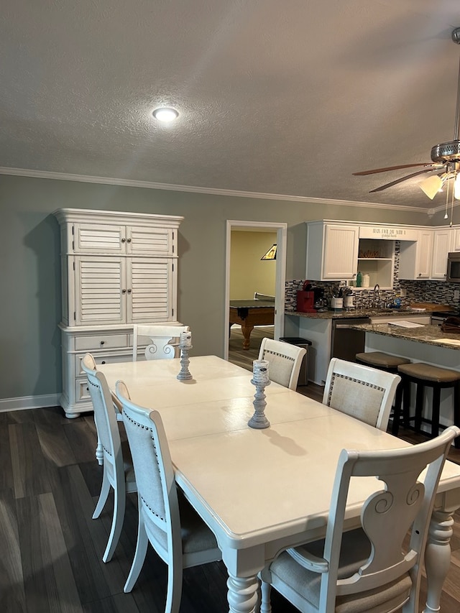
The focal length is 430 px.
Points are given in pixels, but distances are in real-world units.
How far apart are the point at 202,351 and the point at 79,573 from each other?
3.28 m

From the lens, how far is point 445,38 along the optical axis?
2342 millimetres

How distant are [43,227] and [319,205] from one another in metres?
3.50

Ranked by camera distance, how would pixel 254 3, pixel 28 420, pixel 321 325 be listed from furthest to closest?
pixel 321 325
pixel 28 420
pixel 254 3

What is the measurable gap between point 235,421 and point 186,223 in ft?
11.2

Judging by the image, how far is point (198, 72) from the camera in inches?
103

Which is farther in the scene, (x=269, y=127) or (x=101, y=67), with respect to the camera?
(x=269, y=127)

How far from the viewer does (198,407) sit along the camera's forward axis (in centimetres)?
223

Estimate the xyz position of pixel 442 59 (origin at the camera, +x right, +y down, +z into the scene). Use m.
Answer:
(1.26, -1.46, 2.56)

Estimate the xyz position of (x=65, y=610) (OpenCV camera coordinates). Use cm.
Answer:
(-72, 133, 189)

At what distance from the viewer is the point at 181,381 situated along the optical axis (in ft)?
8.95

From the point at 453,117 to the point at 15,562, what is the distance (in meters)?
4.12

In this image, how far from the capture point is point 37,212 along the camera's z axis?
4.32 meters

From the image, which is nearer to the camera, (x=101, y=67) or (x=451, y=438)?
(x=451, y=438)

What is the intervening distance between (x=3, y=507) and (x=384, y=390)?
2389 millimetres

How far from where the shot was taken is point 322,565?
128 centimetres

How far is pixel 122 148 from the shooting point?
3.84 m

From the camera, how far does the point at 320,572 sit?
128 centimetres

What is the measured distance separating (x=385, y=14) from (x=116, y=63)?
4.81 feet

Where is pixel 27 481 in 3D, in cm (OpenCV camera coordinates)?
(-141, 122, 300)

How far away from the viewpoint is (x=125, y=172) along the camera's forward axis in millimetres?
4453

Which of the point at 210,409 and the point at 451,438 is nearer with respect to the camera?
the point at 451,438

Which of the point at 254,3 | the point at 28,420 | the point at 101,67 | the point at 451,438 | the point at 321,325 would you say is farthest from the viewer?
the point at 321,325
